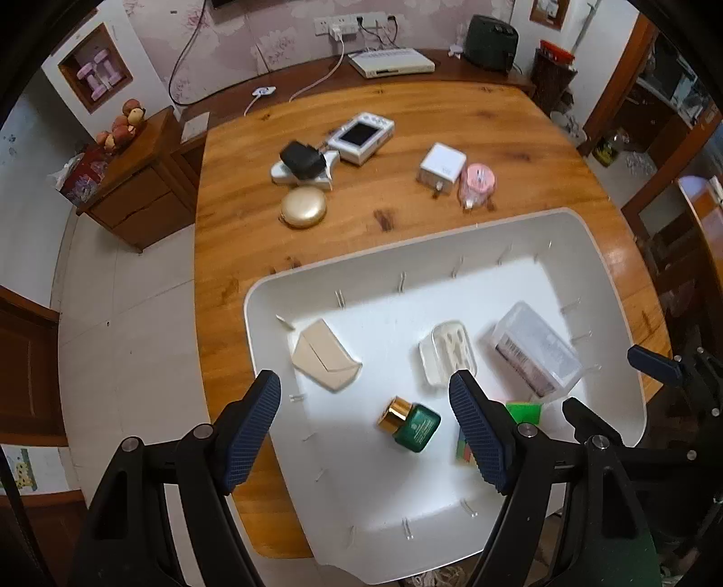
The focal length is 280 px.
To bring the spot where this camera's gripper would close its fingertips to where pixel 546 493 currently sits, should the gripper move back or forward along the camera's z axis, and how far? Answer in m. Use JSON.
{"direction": "back", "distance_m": 0.084}

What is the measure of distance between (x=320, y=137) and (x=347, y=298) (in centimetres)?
25.0

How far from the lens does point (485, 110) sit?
361 millimetres

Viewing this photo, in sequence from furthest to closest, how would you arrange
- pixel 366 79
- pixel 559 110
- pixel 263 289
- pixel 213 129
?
1. pixel 559 110
2. pixel 366 79
3. pixel 213 129
4. pixel 263 289

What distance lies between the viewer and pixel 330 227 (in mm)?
291

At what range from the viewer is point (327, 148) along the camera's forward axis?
12.17 inches

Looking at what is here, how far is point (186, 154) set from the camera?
2.706 ft

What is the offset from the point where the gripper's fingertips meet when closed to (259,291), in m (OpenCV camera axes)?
(-0.072, -0.042, 0.054)

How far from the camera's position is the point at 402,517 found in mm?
199

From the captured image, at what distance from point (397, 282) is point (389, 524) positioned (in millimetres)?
230

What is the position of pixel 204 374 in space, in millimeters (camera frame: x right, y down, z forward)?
(-163, 74, 246)

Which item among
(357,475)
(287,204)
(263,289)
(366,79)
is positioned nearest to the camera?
(263,289)

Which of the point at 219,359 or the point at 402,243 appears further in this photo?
the point at 219,359

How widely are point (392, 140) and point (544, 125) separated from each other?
319 mm

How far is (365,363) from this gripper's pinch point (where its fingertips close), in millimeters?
117

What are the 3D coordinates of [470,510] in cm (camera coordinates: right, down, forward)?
(9.5, 18.5, 18.1)

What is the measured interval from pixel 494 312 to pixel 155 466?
0.28 meters

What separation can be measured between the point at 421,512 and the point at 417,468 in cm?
4.9

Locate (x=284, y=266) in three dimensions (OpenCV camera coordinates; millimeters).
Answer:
(-82, -37, 279)

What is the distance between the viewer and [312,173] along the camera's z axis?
0.28 meters

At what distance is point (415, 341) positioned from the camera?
25.0 cm

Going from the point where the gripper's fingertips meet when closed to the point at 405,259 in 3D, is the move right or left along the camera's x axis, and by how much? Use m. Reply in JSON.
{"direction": "right", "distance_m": 0.033}

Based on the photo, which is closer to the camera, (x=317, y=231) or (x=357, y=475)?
(x=357, y=475)

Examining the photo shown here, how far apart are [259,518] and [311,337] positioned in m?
0.20

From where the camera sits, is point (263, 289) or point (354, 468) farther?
point (354, 468)

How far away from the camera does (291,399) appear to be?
20.7cm

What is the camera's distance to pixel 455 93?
0.38 m
